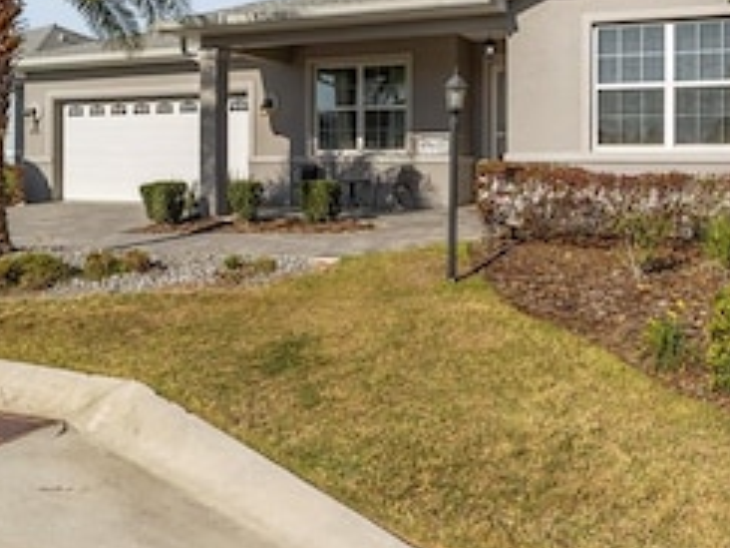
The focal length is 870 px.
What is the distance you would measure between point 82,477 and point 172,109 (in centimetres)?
1460

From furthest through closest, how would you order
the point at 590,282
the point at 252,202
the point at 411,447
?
the point at 252,202 > the point at 590,282 > the point at 411,447

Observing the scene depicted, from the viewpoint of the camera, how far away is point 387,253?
10.3m

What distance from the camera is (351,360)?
22.2ft

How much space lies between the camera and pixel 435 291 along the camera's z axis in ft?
26.8

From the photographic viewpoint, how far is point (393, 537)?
14.8 feet

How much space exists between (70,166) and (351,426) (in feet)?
55.5

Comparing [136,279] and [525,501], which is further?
[136,279]

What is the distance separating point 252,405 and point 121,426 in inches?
35.9

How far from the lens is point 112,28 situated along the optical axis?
13.6 metres

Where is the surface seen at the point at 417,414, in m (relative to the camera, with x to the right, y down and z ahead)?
(0.36, 0.88, 5.77)

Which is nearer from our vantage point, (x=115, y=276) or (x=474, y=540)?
(x=474, y=540)

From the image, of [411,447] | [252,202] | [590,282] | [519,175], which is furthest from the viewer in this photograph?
[252,202]

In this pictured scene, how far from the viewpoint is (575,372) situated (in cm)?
612

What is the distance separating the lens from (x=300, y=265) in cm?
1015

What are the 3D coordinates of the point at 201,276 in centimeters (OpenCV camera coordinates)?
(-176, -2, 998)

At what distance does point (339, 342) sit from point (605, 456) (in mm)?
2738

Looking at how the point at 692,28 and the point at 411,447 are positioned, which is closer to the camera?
the point at 411,447

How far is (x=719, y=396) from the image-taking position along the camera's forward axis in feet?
18.3

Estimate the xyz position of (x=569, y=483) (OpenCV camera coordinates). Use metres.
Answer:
(1.11, 1.10, 4.74)

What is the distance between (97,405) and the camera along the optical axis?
668 cm

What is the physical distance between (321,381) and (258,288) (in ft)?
9.27

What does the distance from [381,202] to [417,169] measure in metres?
0.92
